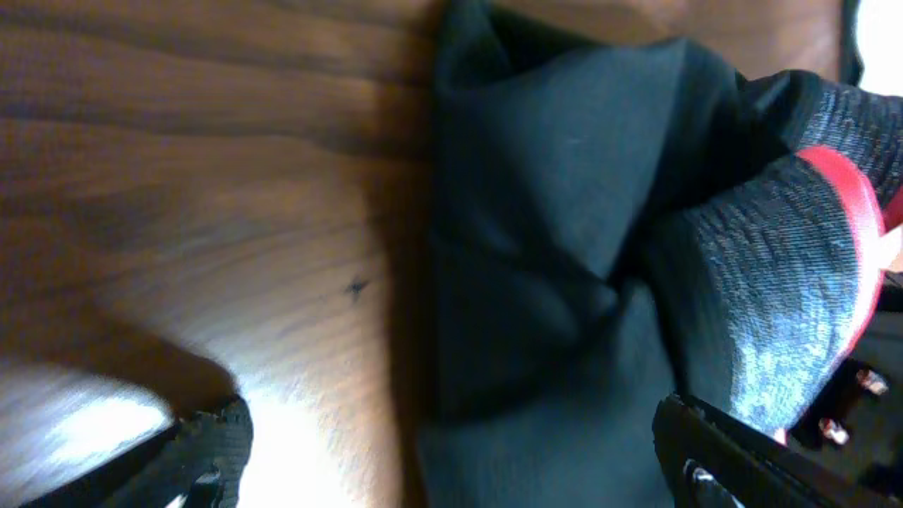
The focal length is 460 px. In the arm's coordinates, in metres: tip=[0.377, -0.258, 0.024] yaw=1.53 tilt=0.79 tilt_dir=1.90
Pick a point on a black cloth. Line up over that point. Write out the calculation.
Black cloth: pixel (597, 134)
Where the gripper would land: (366, 366)
Error right in the picture ≈ 0.051 m
Error up in the picture ≈ 0.059 m
Picture right, in the arm's axes = (cos(yaw), sin(yaw)) = (cos(1.53), sin(1.53)) = (0.041, 0.999)
Picture up, in the arm's axes = (-sin(yaw), cos(yaw)) = (-0.999, 0.041)
Move = error right × picture right + error up × picture up = 0.051 × (0.041, 0.999) + 0.059 × (-0.999, 0.041) = (-0.057, 0.053) m
Target = tip + move = (0.377, -0.258) + (-0.057, 0.053) = (0.320, -0.205) m
Distance to move = √((-0.057)² + 0.053²) = 0.078 m
Lined up to begin with (within 0.02 m)? 0.078 ≥ 0.02, so no
